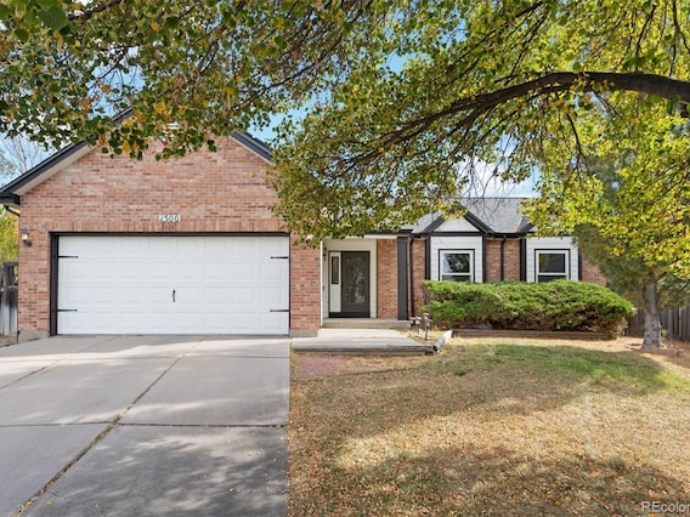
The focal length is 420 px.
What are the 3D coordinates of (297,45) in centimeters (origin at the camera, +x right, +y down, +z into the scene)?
(-46, -206, 407)

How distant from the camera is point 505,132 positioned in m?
5.63

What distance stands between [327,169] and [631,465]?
13.9 ft

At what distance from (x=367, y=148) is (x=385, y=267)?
29.0 feet

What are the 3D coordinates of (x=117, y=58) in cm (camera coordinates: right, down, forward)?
(-182, -159, 332)

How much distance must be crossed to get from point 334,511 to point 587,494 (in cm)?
199

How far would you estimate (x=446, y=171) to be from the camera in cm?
559

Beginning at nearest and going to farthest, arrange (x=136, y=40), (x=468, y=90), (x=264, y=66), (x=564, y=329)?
1. (x=136, y=40)
2. (x=264, y=66)
3. (x=468, y=90)
4. (x=564, y=329)

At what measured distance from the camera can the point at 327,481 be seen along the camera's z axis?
3.43 m

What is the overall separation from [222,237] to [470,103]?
6895 mm

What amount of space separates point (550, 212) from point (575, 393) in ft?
8.76

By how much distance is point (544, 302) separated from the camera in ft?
38.1

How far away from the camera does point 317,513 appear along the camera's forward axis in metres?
2.96

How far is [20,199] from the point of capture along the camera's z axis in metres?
9.49

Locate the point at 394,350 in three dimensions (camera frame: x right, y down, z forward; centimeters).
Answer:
(100, 188, 871)

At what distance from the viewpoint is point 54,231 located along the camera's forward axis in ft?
31.2

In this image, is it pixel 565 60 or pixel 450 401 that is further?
pixel 450 401

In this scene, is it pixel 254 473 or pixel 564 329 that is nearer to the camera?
pixel 254 473

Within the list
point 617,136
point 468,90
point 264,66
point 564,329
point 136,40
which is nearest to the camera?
point 136,40

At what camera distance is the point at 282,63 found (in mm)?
4209

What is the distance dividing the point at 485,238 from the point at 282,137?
406 inches

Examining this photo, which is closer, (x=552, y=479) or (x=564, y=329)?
(x=552, y=479)

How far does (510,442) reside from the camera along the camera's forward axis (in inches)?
170
